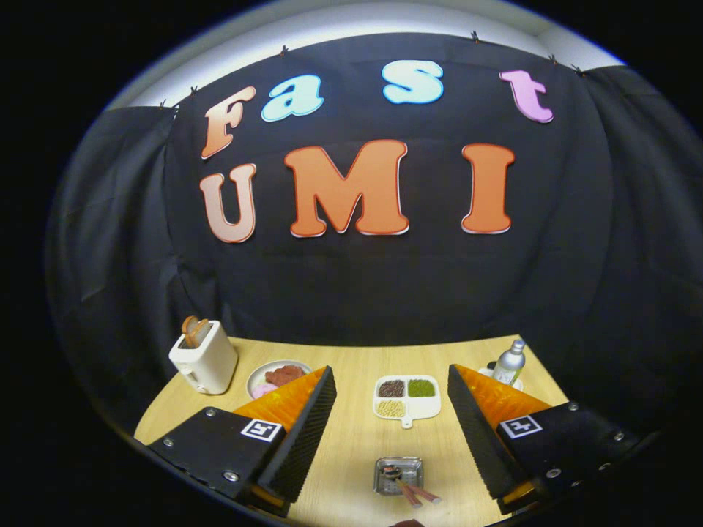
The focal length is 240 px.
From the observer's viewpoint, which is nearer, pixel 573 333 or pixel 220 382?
pixel 220 382

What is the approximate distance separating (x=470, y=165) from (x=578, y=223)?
1.350 ft

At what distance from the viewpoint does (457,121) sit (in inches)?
18.94

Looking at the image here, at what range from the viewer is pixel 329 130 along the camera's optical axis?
0.58 meters

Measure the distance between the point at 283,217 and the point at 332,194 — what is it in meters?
0.18

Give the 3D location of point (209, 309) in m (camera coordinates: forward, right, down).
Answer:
(0.963, -0.671, 0.229)

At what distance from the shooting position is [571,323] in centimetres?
58.6

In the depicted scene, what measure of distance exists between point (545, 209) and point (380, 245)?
50.0cm

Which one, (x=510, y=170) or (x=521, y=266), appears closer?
(x=510, y=170)

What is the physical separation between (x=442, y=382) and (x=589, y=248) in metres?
0.68

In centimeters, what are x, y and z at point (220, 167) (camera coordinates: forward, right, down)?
(70.0, -48.0, -38.6)

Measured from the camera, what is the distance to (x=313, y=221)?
679 millimetres

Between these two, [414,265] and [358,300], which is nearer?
[414,265]

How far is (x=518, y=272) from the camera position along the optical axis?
58.2 cm

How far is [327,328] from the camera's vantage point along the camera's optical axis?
2.696 ft

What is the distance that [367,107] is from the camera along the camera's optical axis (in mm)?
527

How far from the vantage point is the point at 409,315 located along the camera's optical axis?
28.38 inches
